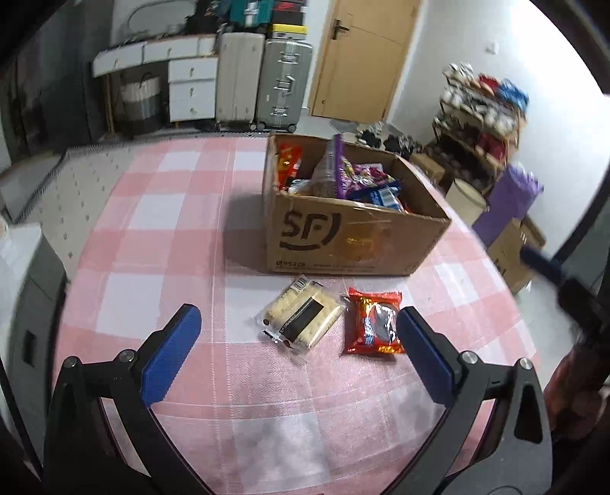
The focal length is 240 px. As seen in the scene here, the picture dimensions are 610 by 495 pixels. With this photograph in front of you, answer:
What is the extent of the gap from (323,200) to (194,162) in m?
0.366

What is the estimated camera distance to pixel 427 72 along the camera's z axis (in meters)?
2.015

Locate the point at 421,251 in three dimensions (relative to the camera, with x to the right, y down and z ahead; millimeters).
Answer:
(166, 11, 291)

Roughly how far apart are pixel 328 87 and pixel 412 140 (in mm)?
1230

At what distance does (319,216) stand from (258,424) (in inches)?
8.69

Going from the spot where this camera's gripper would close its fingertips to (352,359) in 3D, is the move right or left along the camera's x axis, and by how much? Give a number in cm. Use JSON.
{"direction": "right", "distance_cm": 5.9}

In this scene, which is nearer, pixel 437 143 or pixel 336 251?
pixel 336 251

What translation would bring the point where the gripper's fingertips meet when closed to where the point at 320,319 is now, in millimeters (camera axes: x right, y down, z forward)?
(23, 50, 123)

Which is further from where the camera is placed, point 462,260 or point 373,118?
point 373,118

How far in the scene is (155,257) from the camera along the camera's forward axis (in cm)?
28.0

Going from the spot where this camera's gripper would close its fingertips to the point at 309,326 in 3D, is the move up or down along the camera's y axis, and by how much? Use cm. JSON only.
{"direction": "down", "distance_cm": 5.6}

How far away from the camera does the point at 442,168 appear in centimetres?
186.7

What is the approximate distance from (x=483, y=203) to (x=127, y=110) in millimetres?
2905

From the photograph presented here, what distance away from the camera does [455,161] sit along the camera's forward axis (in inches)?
70.55

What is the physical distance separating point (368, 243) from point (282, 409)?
0.689ft

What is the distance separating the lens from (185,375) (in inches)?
7.56

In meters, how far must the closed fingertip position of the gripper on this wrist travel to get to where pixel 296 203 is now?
0.124

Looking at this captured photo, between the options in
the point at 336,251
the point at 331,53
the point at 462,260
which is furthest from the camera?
the point at 331,53

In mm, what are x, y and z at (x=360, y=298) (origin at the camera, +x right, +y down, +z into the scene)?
(74, 67, 277)

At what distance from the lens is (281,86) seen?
1.618 m

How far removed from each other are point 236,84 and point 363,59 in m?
1.691

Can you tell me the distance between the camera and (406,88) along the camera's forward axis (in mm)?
2463

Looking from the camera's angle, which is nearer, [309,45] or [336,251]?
[336,251]

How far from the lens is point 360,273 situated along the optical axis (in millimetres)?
319

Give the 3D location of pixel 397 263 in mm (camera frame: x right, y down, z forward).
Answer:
(135, 28, 308)

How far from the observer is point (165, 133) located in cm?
168.0

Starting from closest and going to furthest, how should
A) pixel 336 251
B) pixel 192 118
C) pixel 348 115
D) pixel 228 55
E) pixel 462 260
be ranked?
1. pixel 336 251
2. pixel 462 260
3. pixel 228 55
4. pixel 192 118
5. pixel 348 115
